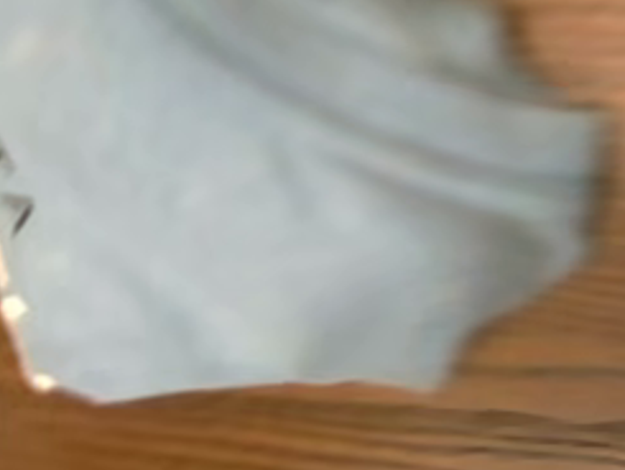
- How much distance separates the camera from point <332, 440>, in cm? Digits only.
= 23.2
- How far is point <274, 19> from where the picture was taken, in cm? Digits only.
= 17.3
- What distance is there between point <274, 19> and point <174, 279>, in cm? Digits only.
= 6.7
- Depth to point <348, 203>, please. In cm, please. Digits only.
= 17.0
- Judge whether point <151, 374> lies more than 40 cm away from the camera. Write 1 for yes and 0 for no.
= 0
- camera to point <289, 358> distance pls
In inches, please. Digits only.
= 7.8
